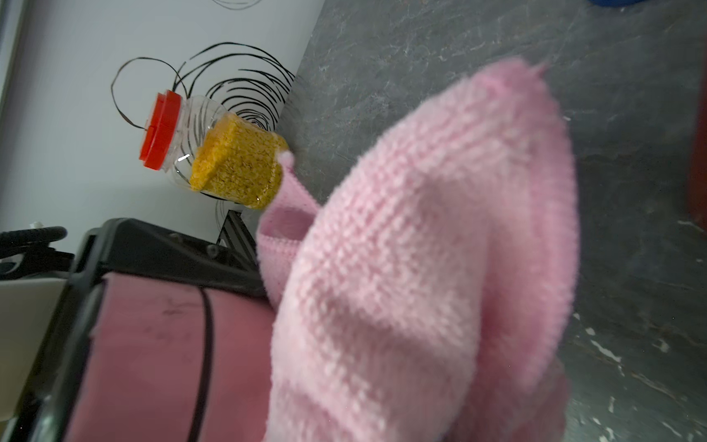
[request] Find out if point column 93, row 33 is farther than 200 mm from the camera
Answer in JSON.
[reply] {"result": true}
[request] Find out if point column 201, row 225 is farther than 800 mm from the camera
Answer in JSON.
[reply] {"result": false}
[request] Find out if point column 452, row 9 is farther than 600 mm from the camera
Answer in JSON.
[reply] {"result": false}
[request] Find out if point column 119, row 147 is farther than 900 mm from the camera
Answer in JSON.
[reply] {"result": false}
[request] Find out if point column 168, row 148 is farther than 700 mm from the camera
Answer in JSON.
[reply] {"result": false}
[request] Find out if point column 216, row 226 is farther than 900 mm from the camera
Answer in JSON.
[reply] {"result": false}
